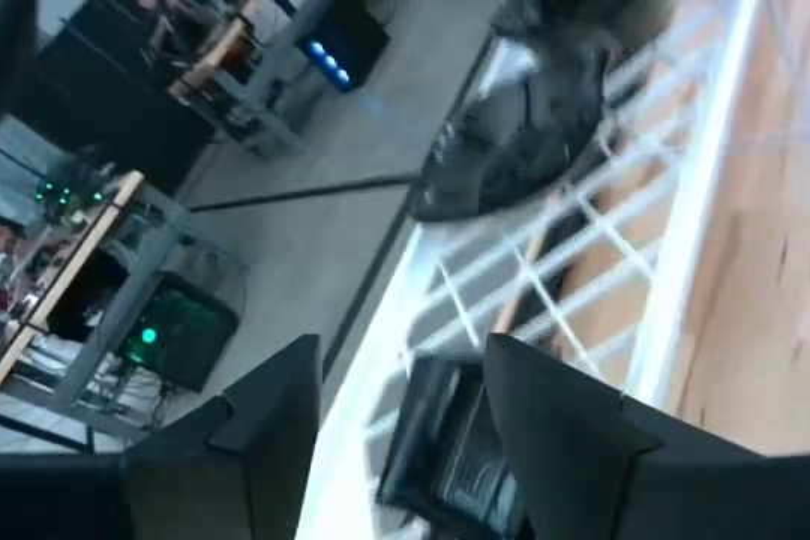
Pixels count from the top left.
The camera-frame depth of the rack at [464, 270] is 25.1 centimeters.
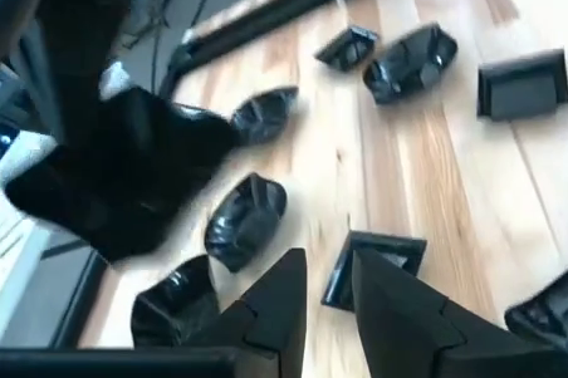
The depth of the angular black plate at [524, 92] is 32.0 centimeters.
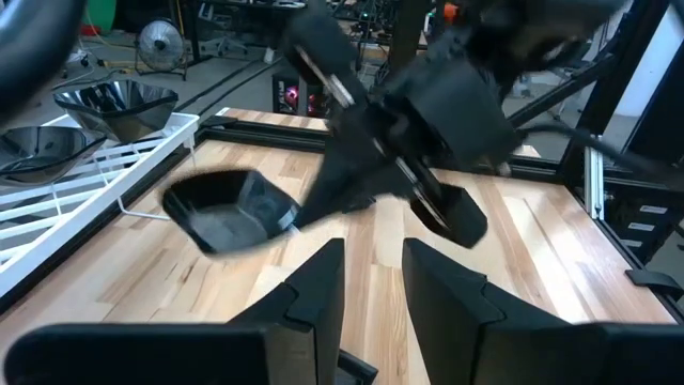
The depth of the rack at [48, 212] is 26.1 centimeters.
